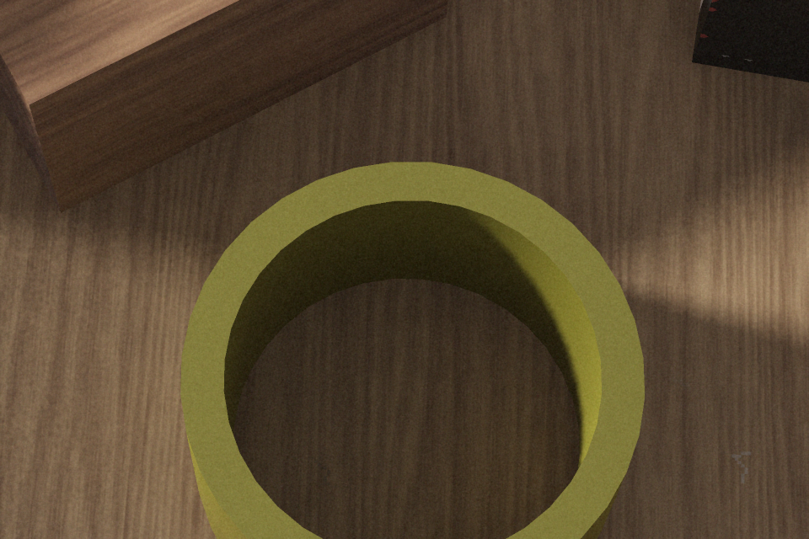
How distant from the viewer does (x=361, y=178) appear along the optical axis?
0.50 m

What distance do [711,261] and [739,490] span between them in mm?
53

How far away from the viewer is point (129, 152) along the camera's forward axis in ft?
1.78

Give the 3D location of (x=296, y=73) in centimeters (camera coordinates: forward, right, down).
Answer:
(55.2, -2.5, -4.4)

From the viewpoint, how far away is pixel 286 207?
0.50m

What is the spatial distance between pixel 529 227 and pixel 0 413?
126 mm

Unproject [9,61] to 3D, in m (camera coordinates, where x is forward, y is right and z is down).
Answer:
(0.497, -0.080, -0.042)

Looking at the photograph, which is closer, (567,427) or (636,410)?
(636,410)

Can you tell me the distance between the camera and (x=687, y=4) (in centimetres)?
57.3

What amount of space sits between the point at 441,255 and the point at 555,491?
5.7 centimetres

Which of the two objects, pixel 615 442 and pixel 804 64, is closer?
pixel 615 442

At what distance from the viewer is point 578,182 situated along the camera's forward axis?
0.56m

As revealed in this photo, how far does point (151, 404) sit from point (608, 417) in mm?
108

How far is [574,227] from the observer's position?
501 mm

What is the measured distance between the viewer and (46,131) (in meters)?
0.51

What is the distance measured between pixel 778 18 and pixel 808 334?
0.232 feet

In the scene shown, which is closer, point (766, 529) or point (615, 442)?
point (615, 442)

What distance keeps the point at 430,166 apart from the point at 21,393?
0.350 feet

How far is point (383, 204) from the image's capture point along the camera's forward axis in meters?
0.50

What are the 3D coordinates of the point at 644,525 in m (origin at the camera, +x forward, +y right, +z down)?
(0.530, 0.052, 0.056)

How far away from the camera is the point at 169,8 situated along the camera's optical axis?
502 mm
